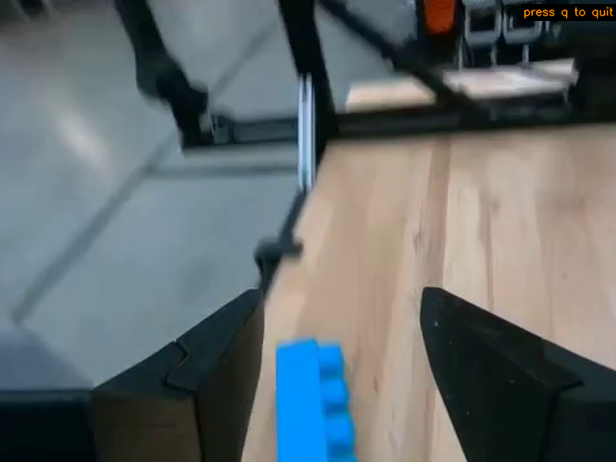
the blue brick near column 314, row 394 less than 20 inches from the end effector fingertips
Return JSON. {"answer": true}
